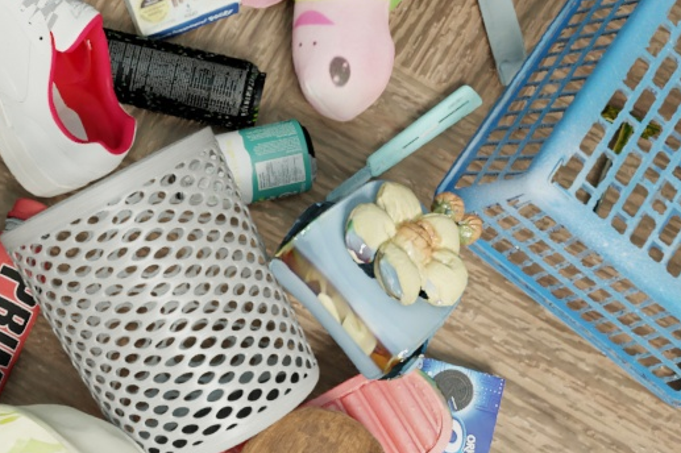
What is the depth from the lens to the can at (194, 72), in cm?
89.9
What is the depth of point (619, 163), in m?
0.899
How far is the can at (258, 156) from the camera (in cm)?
88.8
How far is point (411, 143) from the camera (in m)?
0.909
